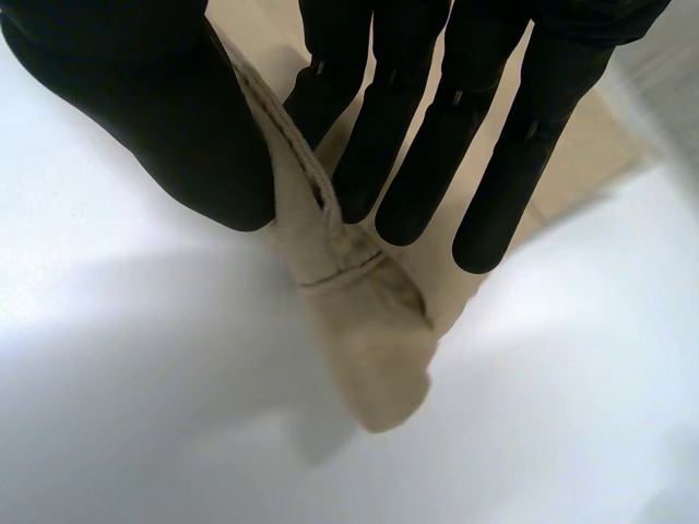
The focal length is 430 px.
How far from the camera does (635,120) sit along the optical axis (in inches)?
21.91

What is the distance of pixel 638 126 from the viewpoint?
1.817 ft

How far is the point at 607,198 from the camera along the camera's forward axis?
35.4 cm

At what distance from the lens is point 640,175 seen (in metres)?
0.457

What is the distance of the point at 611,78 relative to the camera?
57.6 centimetres

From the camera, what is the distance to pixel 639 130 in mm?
555
